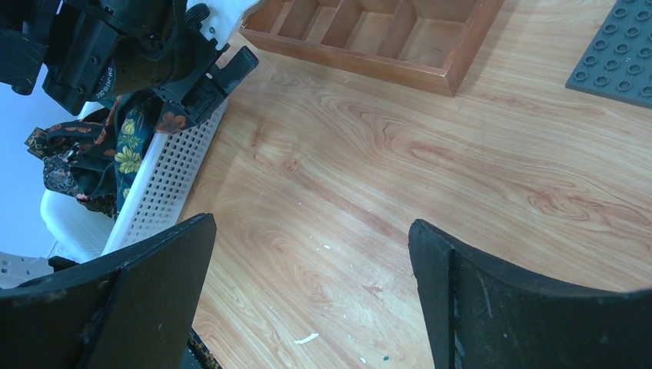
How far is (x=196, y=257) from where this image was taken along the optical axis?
12.8cm

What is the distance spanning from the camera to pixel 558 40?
12.65 inches

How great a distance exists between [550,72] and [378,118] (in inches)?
6.98

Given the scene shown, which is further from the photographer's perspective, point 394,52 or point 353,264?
point 394,52

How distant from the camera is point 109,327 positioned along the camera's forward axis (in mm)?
76

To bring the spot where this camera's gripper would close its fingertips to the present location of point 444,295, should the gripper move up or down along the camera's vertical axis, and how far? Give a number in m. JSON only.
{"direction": "down", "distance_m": 0.017}

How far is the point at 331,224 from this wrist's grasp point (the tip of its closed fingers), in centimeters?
25.2

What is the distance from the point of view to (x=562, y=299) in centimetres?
5.2

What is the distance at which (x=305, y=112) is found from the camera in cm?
46.5

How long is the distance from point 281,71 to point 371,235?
298 mm

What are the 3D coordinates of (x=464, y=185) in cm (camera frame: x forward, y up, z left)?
(33.2, -0.3, -14.3)

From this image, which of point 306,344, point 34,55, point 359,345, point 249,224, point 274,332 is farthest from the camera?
point 249,224

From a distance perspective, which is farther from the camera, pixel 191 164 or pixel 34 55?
pixel 191 164

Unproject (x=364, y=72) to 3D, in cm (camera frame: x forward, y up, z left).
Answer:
(42.2, 14.1, -5.3)

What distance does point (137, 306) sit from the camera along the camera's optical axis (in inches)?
3.45

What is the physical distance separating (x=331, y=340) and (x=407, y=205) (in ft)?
0.556

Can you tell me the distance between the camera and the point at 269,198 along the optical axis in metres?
0.458

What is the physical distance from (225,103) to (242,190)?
0.159m

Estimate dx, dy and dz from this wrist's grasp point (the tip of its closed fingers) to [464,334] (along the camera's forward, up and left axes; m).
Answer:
(-0.060, -0.023, -0.045)

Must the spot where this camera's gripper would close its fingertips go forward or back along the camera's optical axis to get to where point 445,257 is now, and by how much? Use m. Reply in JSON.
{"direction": "back", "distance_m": 0.048}

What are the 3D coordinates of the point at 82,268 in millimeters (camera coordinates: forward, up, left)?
(91, -24, 67)

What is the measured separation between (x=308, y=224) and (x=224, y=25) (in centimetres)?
23.9

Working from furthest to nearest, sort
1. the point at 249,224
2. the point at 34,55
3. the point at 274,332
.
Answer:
the point at 249,224 → the point at 274,332 → the point at 34,55

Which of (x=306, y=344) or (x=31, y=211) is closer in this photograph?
(x=306, y=344)

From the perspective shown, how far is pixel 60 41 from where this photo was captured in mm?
213

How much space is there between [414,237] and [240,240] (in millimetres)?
370

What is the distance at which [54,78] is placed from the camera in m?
0.223
